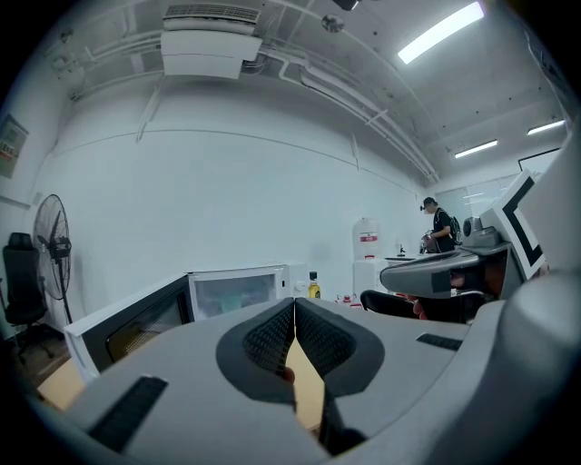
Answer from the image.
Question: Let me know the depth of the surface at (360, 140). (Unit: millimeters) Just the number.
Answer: 1984

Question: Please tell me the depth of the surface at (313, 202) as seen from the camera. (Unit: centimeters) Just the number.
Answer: 137

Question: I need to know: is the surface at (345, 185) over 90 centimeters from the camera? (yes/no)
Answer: yes

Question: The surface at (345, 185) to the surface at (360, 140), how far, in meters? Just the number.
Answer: 1.19

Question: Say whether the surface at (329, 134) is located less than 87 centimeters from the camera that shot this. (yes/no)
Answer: no

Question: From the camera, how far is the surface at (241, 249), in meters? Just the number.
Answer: 1.03

